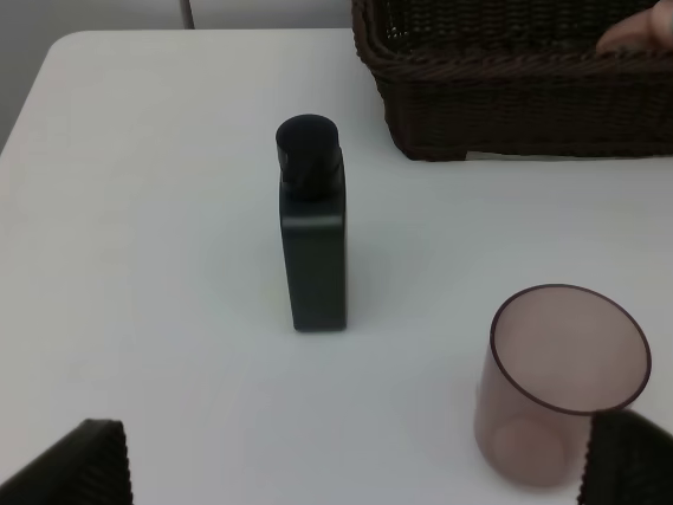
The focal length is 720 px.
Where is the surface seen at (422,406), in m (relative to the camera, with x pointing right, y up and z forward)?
(0.049, -0.087, 0.403)

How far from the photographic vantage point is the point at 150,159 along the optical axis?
541 mm

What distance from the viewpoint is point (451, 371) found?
41.7 centimetres

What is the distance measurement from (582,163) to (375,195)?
15.4 cm

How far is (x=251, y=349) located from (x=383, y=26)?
27.9 cm

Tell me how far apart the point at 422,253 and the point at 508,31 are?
0.248 metres

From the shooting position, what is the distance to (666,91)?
0.465 meters

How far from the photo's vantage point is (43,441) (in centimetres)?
39.3

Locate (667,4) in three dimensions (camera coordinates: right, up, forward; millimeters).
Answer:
(226, 170, 497)

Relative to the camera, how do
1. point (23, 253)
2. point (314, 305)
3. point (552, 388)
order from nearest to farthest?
1. point (552, 388)
2. point (314, 305)
3. point (23, 253)

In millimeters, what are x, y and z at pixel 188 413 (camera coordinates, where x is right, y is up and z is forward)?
(-83, -90, 403)

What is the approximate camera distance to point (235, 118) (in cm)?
57.0

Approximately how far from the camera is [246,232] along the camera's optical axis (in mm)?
492

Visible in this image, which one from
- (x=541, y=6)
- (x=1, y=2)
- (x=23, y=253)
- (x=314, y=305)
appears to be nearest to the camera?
(x=314, y=305)

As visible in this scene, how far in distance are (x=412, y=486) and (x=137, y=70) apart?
42.0cm

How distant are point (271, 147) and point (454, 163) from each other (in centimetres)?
13.9

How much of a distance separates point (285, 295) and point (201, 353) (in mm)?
64

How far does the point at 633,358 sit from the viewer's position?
0.311 meters

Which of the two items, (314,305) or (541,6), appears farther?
(541,6)

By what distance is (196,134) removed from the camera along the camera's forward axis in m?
0.559

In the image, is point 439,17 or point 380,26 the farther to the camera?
point 439,17

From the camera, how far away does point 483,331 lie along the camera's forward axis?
0.434m

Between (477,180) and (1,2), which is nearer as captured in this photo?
(477,180)
